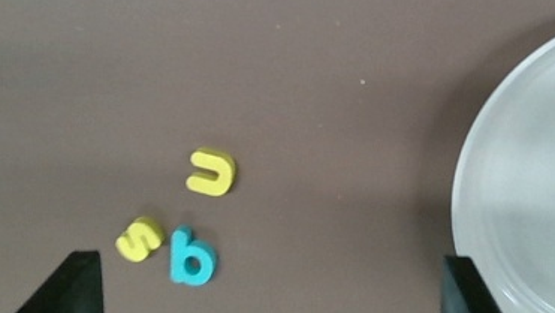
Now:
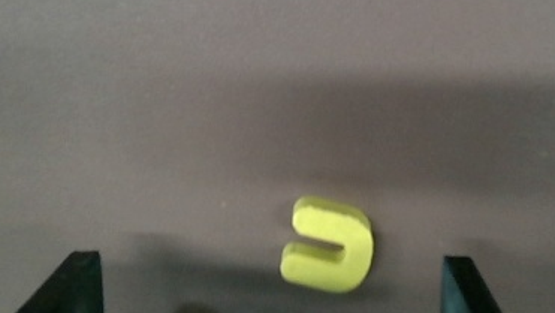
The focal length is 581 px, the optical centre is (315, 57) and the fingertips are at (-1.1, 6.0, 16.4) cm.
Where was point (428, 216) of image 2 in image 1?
[261, 156]
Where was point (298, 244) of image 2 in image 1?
[195, 172]
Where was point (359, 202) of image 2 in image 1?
[226, 149]
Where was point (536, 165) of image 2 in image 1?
[316, 131]
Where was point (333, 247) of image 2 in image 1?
[213, 173]
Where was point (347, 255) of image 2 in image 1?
[220, 177]
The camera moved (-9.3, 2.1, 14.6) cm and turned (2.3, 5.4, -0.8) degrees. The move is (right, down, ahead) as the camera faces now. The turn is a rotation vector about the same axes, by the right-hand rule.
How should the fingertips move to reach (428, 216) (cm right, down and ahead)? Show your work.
Same point in image 1: (261, 156)
Lens distortion: small
Without the rotation = (261, 156) rotated by (-2.3, -5.4, 0.8) degrees = (203, 181)
Parallax in x = 203 - 428 = -225 px
Pixels from centre = 203 - 315 = -112 px
Depth = (focal length × move right - pixels from centre × move ahead) / parallax = (581 × (-9.3) - (-112) × 14.6) / (-225) = (-5403.3 - (-1635.2)) / (-225) = -3768.1 / (-225) = 16.7 cm
Right of the camera = (x - centre x) × depth / focal length = (428 - 315) × 16.7 / 581 = 3.2 cm
Down from the camera = (y - centre y) × depth / focal length = (216 - 57) × 16.7 / 581 = 4.6 cm
Offset = (right, down, depth) - fingertips = (3.2, 4.6, 16.7) - (-1.1, 6.0, 16.4) = (4.3, -1.4, 0.3) cm
Between the fingers? maybe
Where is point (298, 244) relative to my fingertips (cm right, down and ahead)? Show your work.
Same point in image 1: (195, 172)
Lens distortion: small
Without the rotation = (195, 172) rotated by (-2.3, -5.4, 0.8) degrees = (133, 197)
Parallax in x = 133 - 298 = -165 px
Pixels from centre = 133 - 315 = -182 px
Depth = (focal length × move right - pixels from centre × move ahead) / parallax = (581 × (-9.3) - (-182) × 14.6) / (-165) = (-5403.3 - (-2657.2)) / (-165) = -2746.1 / (-165) = 16.6 cm
Right of the camera = (x - centre x) × depth / focal length = (298 - 315) × 16.6 / 581 = -0.5 cm
Down from the camera = (y - centre y) × depth / focal length = (244 - 57) × 16.6 / 581 = 5.3 cm
Offset = (right, down, depth) - fingertips = (-0.5, 5.3, 16.6) - (-1.1, 6.0, 16.4) = (0.6, -0.7, 0.2) cm
Between the fingers? yes
